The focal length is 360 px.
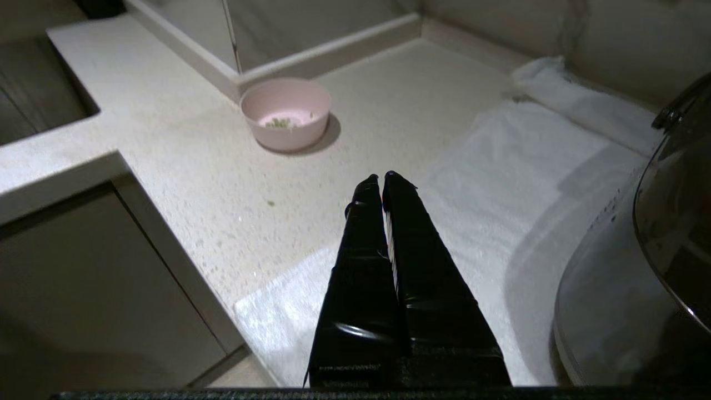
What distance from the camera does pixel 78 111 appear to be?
0.821 m

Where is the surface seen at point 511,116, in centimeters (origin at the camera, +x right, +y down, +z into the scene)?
(22.0, -12.3, 50.4)

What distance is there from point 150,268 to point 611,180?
71.9 centimetres

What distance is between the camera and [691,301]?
0.527 feet

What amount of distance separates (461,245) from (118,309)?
0.618 metres

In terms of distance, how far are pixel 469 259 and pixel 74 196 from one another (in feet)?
1.667

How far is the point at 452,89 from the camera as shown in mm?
585

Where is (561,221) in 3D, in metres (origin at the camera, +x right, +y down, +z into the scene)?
(0.222, 0.019, 0.386)

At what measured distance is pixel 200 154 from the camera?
467 mm

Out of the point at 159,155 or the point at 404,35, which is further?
the point at 404,35

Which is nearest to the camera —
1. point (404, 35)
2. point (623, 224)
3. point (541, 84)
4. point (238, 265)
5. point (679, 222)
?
point (679, 222)

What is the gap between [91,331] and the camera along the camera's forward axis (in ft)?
2.072

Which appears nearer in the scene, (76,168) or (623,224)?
(623,224)

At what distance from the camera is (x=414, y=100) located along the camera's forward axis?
0.560 m

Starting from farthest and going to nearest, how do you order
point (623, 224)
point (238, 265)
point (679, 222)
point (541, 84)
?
point (541, 84) > point (238, 265) > point (623, 224) > point (679, 222)

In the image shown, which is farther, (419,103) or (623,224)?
(419,103)

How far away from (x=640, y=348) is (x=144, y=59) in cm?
77.1

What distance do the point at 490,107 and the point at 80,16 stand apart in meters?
0.857

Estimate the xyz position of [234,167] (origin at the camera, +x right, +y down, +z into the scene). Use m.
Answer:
(-0.153, -0.046, 0.451)

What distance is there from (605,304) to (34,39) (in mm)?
1010

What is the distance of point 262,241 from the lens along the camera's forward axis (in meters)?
0.374

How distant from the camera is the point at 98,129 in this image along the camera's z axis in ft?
1.635

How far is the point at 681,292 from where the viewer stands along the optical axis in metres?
0.164
